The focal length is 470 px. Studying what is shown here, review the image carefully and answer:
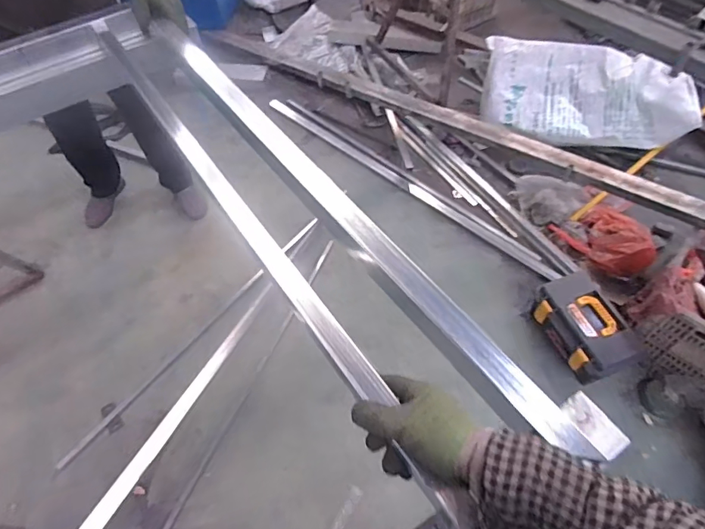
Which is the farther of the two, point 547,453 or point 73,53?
point 73,53

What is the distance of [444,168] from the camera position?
1924 mm

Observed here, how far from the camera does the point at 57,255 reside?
1.73 meters

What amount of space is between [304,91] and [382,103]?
405 millimetres

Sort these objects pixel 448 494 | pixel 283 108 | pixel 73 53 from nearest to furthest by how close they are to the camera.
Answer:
pixel 448 494 → pixel 73 53 → pixel 283 108

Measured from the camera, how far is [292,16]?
2400 millimetres

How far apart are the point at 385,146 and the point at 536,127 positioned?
0.59 metres

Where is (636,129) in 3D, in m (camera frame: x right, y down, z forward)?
(1.088, -0.517, 1.818)

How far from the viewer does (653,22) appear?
109.9 centimetres

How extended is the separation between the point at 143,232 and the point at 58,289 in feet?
1.14

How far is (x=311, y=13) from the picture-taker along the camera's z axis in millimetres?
2397

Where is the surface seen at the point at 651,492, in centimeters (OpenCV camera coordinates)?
(24.2, 18.5, 38.4)

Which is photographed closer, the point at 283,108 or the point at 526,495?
the point at 526,495

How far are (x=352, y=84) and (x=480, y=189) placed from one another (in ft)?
2.23

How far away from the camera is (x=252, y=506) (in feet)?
4.25

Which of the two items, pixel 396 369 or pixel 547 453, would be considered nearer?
pixel 547 453

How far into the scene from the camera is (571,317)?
138.8 cm

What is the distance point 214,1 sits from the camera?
2.28m

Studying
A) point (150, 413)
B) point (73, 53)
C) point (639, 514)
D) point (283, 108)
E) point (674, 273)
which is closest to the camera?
point (639, 514)

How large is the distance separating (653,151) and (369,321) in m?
1.29

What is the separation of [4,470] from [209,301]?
70.6 centimetres

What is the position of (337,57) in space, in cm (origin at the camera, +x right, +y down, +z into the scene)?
(-7.0, -98.8, 226.3)

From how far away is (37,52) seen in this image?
3.287 ft
